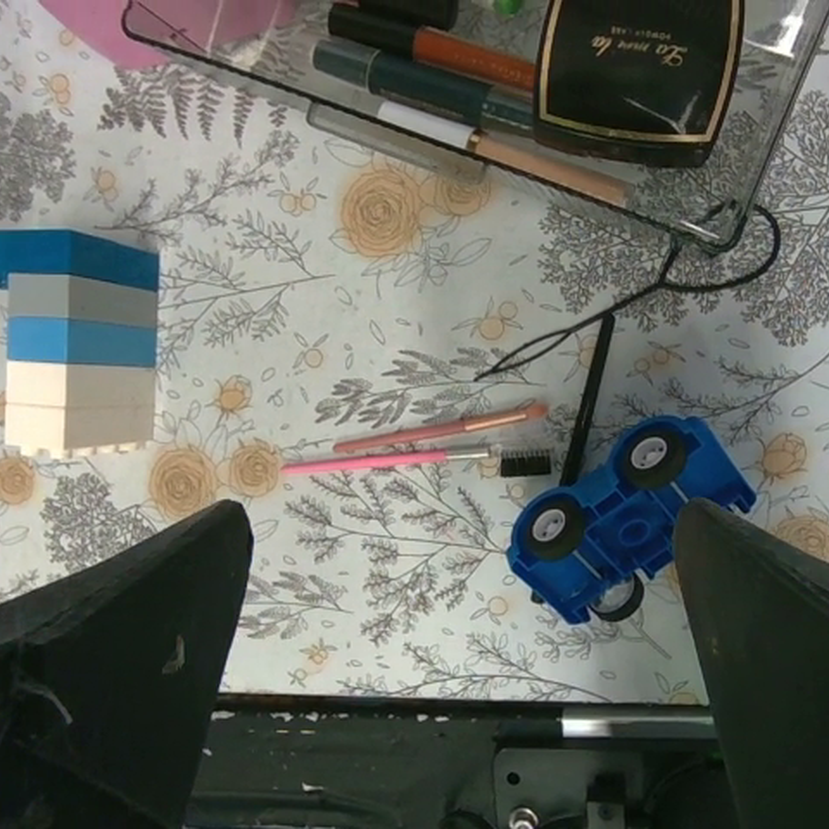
Q1. Along the viewing direction, how far away is the blue toy car at <593, 531> (millimeters)? Just the number.
A1. 300

Q2. Is the blue toy car at <593, 531> located on the left relative to the gripper in this image?
A2. Nope.

